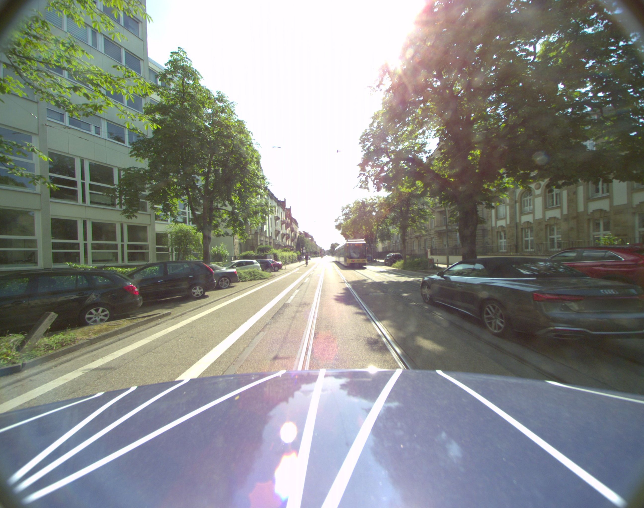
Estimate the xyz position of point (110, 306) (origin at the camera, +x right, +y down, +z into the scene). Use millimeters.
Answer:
(-5415, 1282, 5749)

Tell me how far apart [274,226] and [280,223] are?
793 centimetres

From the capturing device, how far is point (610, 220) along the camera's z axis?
15062mm

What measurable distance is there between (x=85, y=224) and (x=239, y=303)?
15.2 m

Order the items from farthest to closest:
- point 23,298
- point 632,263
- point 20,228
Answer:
point 20,228
point 632,263
point 23,298

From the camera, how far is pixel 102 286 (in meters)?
5.87

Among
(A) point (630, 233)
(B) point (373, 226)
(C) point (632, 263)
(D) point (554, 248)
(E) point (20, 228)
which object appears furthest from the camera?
(B) point (373, 226)

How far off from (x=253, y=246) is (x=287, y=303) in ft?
108

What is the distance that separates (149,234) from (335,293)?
50.8 ft

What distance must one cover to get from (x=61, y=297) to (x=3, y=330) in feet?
3.20

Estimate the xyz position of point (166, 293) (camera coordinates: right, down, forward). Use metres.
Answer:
(-5.74, 1.35, 8.30)

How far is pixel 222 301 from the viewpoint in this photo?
9213 millimetres

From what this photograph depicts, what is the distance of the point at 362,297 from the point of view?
884 cm

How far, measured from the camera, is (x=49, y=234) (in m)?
11.3

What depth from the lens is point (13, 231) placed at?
12772mm

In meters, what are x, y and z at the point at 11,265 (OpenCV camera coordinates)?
(-17.71, 0.52, 12.82)

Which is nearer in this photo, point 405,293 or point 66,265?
point 405,293

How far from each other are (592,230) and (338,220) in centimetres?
4731

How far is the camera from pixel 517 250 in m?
22.5

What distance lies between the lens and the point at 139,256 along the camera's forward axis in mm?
17566

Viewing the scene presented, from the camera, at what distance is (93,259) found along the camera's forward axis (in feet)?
46.9

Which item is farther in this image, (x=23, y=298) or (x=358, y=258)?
(x=358, y=258)

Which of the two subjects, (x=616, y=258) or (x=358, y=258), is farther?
(x=358, y=258)
